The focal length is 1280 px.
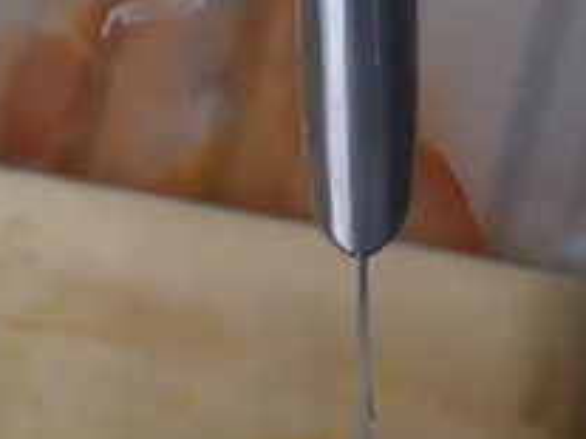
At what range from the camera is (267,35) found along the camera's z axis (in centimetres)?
35.6

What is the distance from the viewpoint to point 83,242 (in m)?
0.345

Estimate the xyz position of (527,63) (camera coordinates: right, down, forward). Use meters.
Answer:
(0.065, -0.043, 0.348)

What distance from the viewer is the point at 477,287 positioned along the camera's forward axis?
0.334 m

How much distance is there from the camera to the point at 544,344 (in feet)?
1.090

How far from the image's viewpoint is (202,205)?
0.345m

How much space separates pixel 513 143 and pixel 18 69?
0.460ft

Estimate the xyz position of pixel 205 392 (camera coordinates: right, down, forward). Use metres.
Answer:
(-0.023, 0.045, 0.342)

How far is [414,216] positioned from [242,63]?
0.064 m

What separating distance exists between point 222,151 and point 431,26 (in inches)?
2.68

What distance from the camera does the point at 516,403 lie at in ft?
1.093

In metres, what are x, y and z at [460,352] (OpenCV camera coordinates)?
(0.044, 0.035, 0.334)

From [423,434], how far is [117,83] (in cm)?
12.8

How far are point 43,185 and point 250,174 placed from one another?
0.182 feet

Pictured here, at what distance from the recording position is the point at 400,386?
1.104ft

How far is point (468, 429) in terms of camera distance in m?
0.334

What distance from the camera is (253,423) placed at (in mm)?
341
